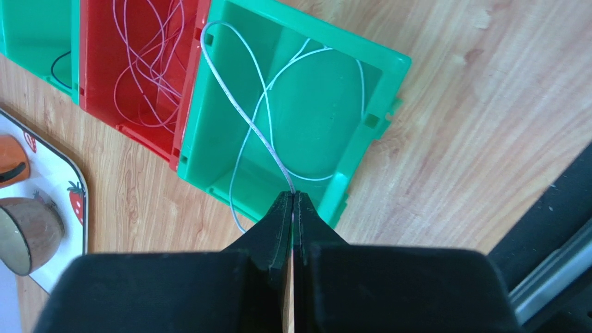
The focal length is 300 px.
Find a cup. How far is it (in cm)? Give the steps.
Pixel: (31, 225)
Edge pixels: (32, 199), (32, 272)
Apparent size = 272 - 199 = 73 px
Real size: about 11.3 cm
Distance = focal length * real size / apparent size = 300 * 11.3 / 73 = 46.4 cm
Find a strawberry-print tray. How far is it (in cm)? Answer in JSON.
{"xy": [54, 185], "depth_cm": 48.3}
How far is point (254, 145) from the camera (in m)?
0.29
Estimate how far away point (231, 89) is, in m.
0.22
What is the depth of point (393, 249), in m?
0.03
